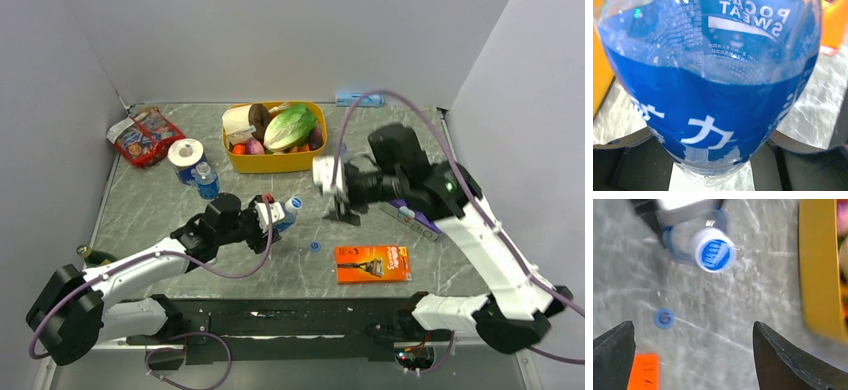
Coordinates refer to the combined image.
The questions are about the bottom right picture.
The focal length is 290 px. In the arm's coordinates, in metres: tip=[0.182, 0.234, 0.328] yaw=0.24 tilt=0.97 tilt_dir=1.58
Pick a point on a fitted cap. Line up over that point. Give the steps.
Fitted cap: pixel (714, 252)
Where the gripper would land: (637, 315)
Offset right in the picture ≈ 0.032 m
Offset up in the picture ≈ 0.052 m
Picture right, in the arm's axes = (cos(yaw), sin(yaw)) = (cos(0.24), sin(0.24)) = (0.971, 0.238)
Picture up, in the arm's axes = (-sin(yaw), cos(yaw)) = (-0.238, 0.971)
Move = offset right × picture right + offset up × picture up = 0.032 × (0.971, 0.238) + 0.052 × (-0.238, 0.971) = (0.019, 0.058) m
Target = tip + move = (0.182, 0.234) + (0.019, 0.058) = (0.201, 0.292) m
Length of the move = √(0.019² + 0.058²) = 0.061 m
Lined up before the move (within 0.02 m)? 0.061 ≥ 0.02, so no
